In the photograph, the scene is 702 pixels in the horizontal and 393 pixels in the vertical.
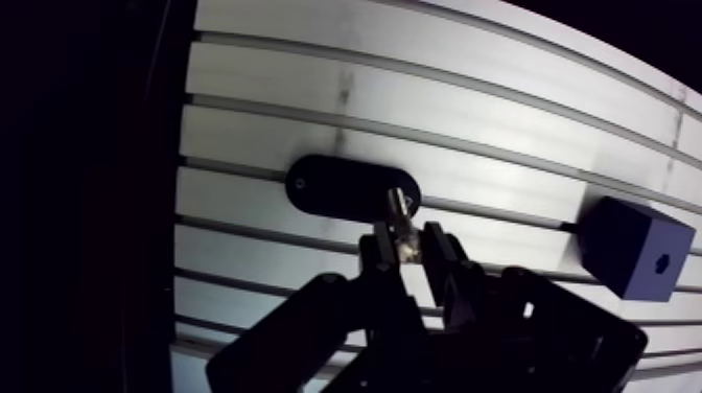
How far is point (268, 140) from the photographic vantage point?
0.300 metres

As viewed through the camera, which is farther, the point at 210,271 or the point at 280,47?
the point at 210,271

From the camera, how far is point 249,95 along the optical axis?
11.41 inches

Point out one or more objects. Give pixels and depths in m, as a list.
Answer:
- black oval holder (332, 188): 0.298 m
- dark blue block (630, 246): 0.272 m
- small metal bolt (400, 207): 0.187 m
- slotted table (482, 64): 0.285 m

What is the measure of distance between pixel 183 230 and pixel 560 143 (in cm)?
33.0

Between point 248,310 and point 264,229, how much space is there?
7.9cm

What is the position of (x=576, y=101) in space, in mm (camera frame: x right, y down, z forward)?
(206, -85, 293)

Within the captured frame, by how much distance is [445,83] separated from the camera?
0.290 meters

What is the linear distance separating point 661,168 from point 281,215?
38.1 cm

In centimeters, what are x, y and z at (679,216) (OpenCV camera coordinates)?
(38.5, 1.8, 32.7)

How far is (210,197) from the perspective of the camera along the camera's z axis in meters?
0.311

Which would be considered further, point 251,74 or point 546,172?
point 546,172

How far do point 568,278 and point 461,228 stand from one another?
0.141 metres

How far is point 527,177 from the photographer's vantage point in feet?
1.025

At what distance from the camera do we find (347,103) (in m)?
0.293

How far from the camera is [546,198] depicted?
318 millimetres

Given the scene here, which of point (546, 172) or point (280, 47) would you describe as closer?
point (280, 47)

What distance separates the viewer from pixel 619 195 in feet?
1.047
